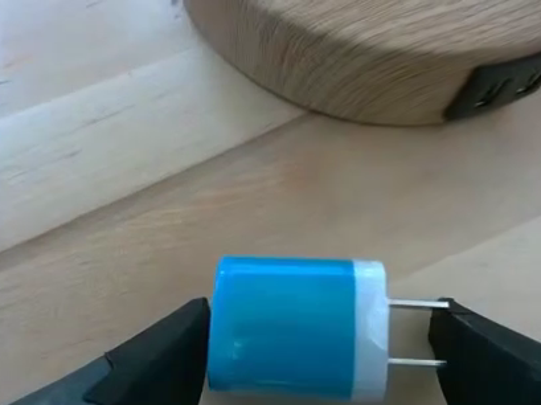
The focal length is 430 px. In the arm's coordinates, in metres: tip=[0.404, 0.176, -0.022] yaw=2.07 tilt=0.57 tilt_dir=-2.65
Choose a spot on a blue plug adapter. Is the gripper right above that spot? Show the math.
Blue plug adapter: at (296, 328)
Spot straight below the gripper: (319, 317)
Offset right in the picture ≈ -0.006 m
Offset up in the picture ≈ -0.003 m
Picture right, in the arm's axes = (cos(yaw), sin(yaw)) = (cos(2.07), sin(2.07)) = (-0.479, 0.878)
Picture up, in the arm's axes = (-sin(yaw), cos(yaw)) = (-0.878, -0.479)
Move = offset right × picture right + offset up × picture up = -0.006 × (-0.479, 0.878) + (-0.003) × (-0.878, -0.479) = (0.006, -0.004) m
Target = tip + move = (0.404, 0.176) + (0.006, -0.004) = (0.410, 0.172) m
Length of the move = √(0.006² + (-0.004)²) = 0.007 m
Lined up (within 0.02 m)? 0.007 < 0.02, so yes
